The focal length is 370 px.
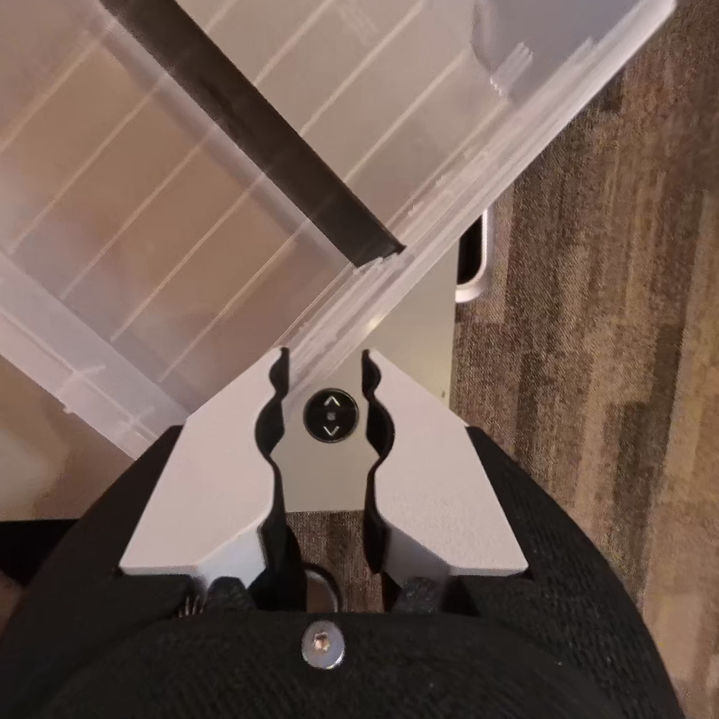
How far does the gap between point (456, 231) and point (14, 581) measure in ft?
1.480

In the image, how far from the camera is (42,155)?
0.607 ft

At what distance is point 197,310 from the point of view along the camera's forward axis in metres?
0.213

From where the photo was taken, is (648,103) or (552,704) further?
(648,103)

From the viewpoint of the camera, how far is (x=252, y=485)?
75mm

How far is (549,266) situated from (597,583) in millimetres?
1064

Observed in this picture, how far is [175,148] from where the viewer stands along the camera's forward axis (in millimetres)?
202

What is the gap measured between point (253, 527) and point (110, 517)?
0.093 feet

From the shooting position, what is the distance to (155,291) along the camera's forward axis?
20.6 cm

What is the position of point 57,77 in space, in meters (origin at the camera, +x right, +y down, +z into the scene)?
(-0.149, -0.136, 0.180)

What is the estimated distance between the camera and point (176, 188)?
20.4cm

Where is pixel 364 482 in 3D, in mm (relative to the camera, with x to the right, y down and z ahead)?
(1, 82, 240)

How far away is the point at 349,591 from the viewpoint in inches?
38.61

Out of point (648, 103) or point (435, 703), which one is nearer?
point (435, 703)

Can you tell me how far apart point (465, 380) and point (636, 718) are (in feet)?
3.167

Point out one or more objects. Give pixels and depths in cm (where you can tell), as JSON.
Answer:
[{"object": "empty clear bin", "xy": [436, 209]}, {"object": "dark divider", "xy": [242, 98], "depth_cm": 20.4}, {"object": "round black button", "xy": [329, 416], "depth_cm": 23.2}]

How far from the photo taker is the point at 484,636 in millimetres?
50
